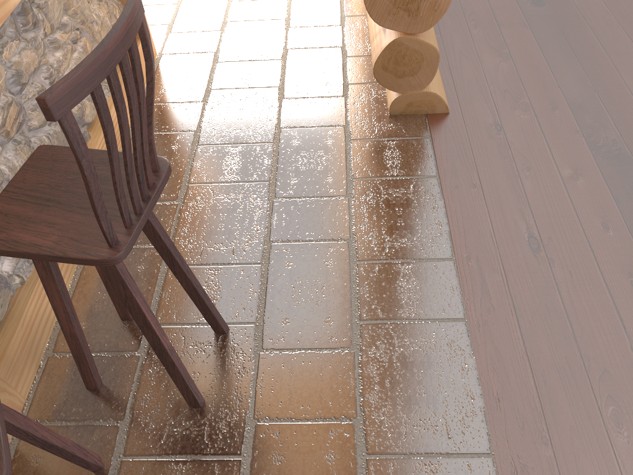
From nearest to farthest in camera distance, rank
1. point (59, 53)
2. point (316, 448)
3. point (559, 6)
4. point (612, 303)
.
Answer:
1. point (316, 448)
2. point (612, 303)
3. point (59, 53)
4. point (559, 6)

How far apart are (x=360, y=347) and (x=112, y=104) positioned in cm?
183

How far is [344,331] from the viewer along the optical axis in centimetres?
212

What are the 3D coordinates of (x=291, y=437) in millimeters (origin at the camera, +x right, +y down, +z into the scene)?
(-85, 678, 1859)

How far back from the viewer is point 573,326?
82.0 inches

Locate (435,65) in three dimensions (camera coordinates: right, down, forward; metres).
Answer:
(0.60, -0.87, 2.78)

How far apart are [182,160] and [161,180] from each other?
4.67 feet

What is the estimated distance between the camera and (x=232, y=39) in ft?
11.9

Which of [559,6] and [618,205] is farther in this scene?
[559,6]

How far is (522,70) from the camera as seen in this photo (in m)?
3.22

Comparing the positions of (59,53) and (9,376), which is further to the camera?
(59,53)

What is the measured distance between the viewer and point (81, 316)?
2.23 meters

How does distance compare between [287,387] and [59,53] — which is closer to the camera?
[287,387]

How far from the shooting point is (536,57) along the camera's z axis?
10.9ft

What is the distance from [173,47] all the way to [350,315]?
2.39 metres

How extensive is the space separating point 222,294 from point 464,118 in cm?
163

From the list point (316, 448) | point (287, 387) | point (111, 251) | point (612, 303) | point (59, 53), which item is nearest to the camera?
point (111, 251)

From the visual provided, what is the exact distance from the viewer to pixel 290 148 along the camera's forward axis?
2864mm

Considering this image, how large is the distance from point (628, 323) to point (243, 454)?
150cm

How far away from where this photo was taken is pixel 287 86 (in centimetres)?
324

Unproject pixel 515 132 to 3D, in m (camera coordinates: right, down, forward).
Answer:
(1.04, -0.55, 2.86)

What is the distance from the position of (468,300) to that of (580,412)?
0.55m

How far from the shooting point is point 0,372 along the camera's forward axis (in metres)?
1.86
